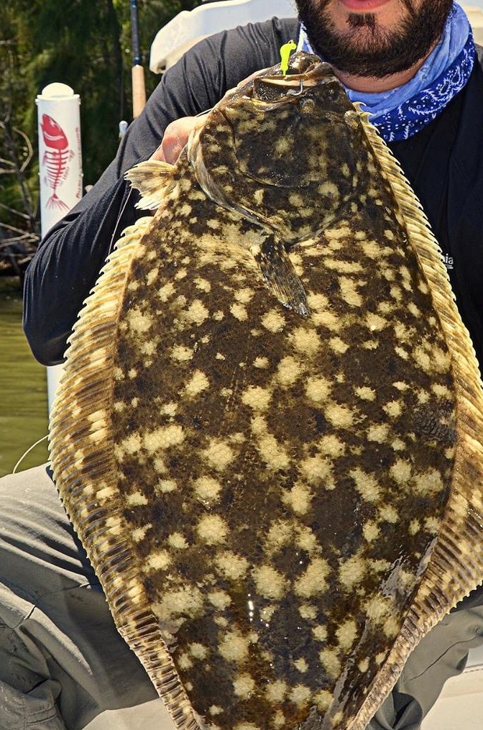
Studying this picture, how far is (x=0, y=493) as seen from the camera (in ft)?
7.21

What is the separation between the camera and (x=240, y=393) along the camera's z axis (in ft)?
4.65

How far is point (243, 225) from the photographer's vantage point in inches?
58.1

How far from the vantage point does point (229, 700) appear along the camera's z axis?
1422 millimetres

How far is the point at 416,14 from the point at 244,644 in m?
1.32

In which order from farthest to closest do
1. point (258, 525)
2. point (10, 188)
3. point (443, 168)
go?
point (10, 188), point (443, 168), point (258, 525)

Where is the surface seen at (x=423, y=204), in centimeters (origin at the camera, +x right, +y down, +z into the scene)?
(36, -32, 219)

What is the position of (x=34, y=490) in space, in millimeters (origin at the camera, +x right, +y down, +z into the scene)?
(-401, 243, 2222)

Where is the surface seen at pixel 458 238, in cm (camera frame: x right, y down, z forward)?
(43, -25, 217)

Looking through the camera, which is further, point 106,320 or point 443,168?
point 443,168

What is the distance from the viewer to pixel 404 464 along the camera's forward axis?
143cm

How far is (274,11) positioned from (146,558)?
9.34 feet

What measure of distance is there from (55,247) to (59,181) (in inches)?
83.7

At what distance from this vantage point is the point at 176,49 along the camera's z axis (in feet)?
13.2

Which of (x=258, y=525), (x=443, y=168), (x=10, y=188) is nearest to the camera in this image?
(x=258, y=525)

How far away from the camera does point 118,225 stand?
190 cm

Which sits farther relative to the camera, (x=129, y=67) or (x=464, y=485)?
(x=129, y=67)

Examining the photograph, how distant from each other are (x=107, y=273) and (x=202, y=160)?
0.67 ft

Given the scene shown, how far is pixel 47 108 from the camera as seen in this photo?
414 cm

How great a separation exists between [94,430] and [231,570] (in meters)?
0.26

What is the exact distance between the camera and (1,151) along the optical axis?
23.8 metres

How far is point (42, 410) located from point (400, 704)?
426 inches
